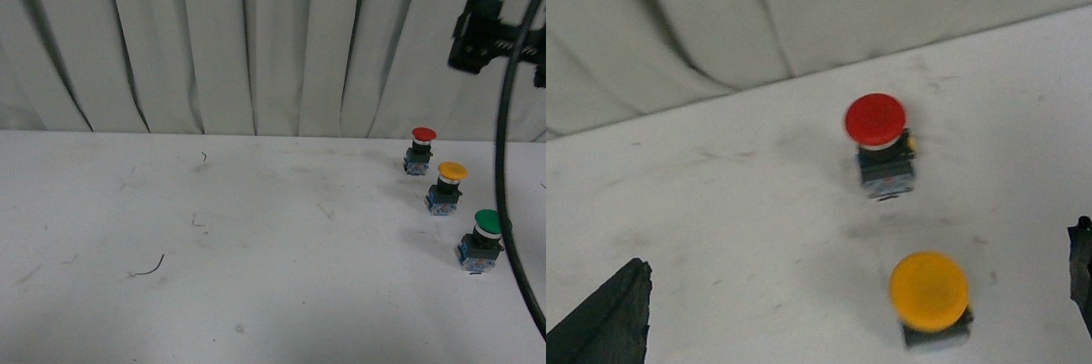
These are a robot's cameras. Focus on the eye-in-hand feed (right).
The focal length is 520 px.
Prompt: Set the gripper width for the yellow button near x=927, y=292: how wide is it in metres?
Response: 0.037 meters

Prompt: How far back from the lens is the yellow button near x=927, y=292 in metres?
Response: 0.246 meters

